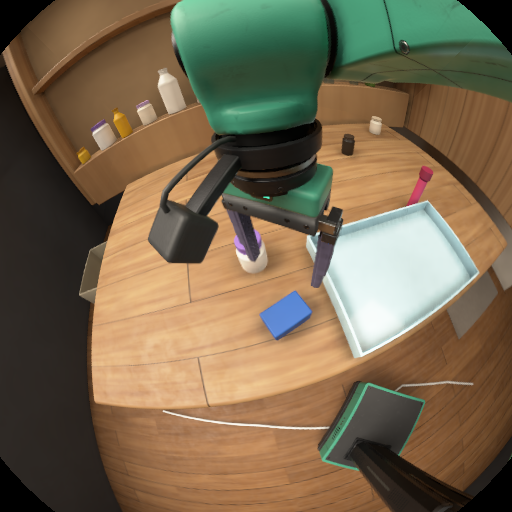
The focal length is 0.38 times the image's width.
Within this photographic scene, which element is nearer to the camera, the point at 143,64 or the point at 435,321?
the point at 143,64

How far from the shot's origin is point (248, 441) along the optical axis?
753mm

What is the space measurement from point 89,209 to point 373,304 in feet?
8.676

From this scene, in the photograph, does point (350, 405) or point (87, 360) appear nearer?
point (350, 405)

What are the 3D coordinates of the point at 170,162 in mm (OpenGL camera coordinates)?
(-483, 528, -950)

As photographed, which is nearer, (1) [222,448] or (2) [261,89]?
(2) [261,89]

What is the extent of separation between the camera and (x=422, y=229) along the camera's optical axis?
1.500 ft

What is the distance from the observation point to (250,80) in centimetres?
6.1

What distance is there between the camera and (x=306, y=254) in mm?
488

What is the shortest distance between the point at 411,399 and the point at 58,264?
103.68 inches

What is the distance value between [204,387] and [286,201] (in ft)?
1.357

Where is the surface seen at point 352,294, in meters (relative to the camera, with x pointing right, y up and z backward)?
(0.220, -0.088, -0.405)

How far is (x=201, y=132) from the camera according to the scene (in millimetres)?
864

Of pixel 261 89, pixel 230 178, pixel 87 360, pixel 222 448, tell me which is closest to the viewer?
pixel 261 89

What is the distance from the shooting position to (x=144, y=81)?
2.108 ft

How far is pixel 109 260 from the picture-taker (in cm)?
60.5

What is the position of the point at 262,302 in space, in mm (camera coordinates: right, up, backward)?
(15, -106, -440)

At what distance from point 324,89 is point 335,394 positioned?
5.563 feet

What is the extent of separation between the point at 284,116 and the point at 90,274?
5.977ft

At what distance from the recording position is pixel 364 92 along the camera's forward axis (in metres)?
0.776

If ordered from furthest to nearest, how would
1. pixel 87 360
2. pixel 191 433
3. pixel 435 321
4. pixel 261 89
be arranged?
pixel 87 360 → pixel 435 321 → pixel 191 433 → pixel 261 89

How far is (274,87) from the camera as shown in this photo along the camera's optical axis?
0.065 meters

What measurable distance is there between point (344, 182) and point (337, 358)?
56.8cm
